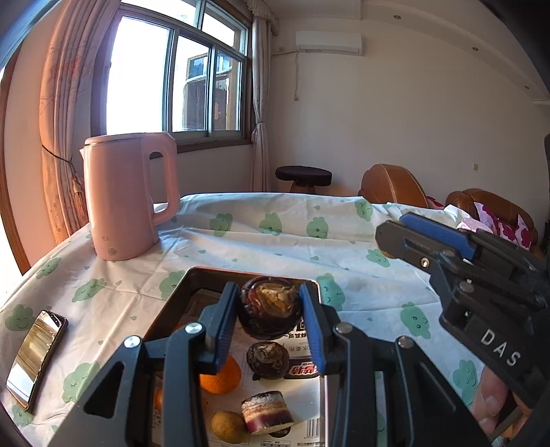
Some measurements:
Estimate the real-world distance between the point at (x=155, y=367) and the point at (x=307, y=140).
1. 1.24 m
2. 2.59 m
2
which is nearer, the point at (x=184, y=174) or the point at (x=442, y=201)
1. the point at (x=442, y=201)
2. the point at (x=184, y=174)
2
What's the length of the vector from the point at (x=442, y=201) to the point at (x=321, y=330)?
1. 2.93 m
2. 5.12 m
1
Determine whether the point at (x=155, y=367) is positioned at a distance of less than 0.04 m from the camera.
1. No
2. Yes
1
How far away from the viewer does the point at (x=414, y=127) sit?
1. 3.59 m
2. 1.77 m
2
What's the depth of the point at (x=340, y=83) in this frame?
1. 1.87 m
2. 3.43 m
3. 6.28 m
1
